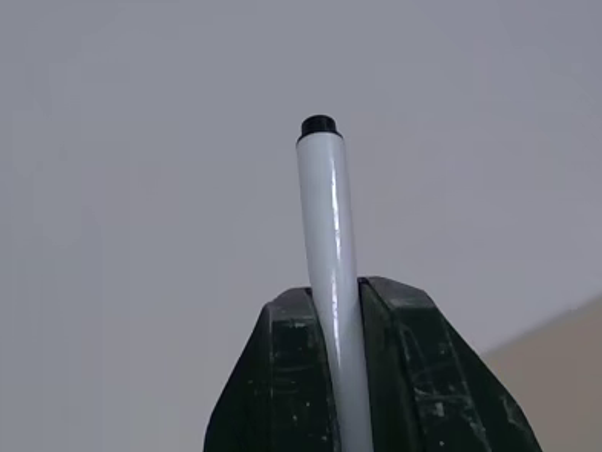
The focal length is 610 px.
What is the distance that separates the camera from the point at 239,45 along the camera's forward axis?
50.7cm

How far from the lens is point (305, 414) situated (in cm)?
6.4

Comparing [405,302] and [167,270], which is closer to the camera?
[405,302]

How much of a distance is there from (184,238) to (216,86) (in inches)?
5.09

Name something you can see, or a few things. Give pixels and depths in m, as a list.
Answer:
- marker (327,265): 0.093 m

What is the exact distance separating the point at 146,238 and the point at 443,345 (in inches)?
17.35

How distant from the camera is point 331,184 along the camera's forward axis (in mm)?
97

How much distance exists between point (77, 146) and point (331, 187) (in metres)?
0.418

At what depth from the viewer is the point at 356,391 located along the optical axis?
0.269 feet

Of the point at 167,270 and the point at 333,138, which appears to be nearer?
the point at 333,138

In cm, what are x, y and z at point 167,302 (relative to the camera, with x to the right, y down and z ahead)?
(-11.0, 6.4, 49.5)

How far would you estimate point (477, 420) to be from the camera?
0.208 feet

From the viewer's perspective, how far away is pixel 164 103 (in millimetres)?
490

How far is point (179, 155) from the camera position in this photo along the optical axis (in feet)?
1.624

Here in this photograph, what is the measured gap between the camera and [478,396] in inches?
2.60

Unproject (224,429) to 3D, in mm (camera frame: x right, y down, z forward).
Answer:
(-8, 22, 66)

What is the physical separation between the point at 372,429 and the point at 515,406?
0.021m
